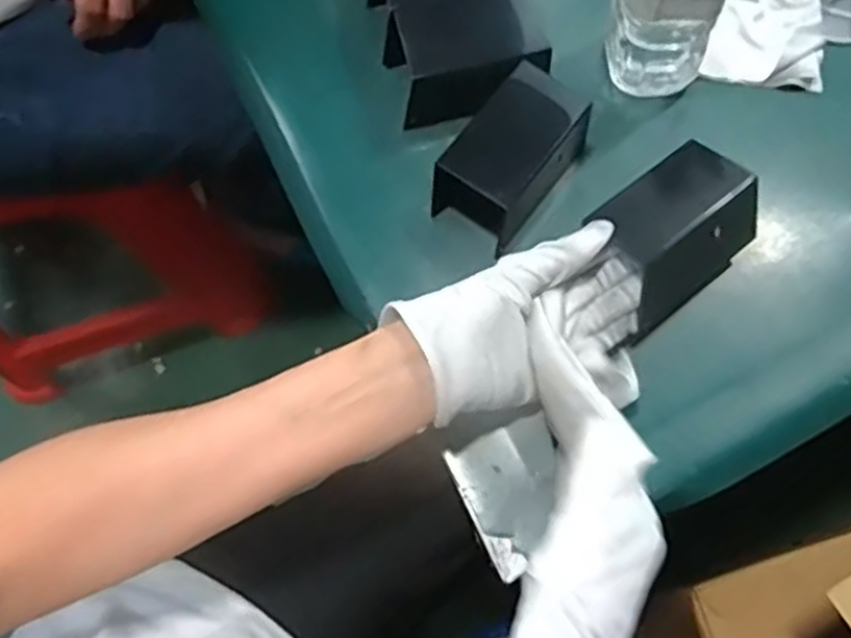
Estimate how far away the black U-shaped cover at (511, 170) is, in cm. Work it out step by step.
Edges: (548, 74), (434, 217)
True size ≈ 11.8 cm
Apparent size = √((548 - 434)² + (217 - 74)²) = 183 px
Focal length ≈ 790 px
Depth = focal length · true size / apparent size = 790 · 11.8 / 183 = 50.9 cm
